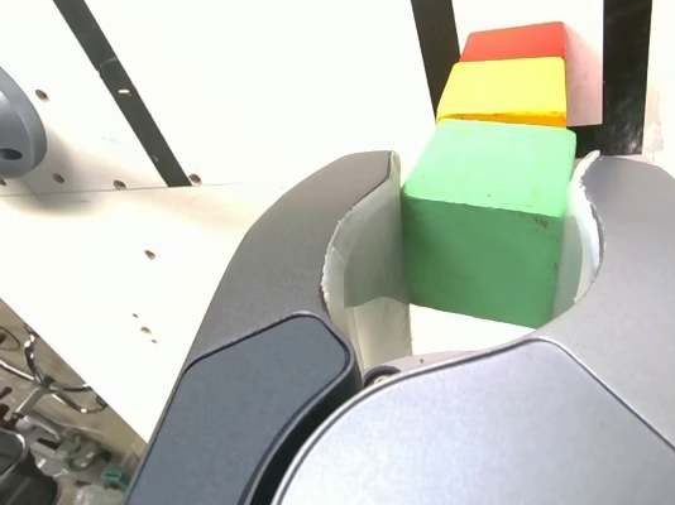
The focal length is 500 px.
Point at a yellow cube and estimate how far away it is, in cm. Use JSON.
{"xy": [523, 91], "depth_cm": 16.0}
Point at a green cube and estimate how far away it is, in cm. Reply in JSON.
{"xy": [493, 249], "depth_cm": 11.0}
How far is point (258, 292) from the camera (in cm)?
7.9
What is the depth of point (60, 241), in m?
0.396
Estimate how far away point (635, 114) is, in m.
0.226
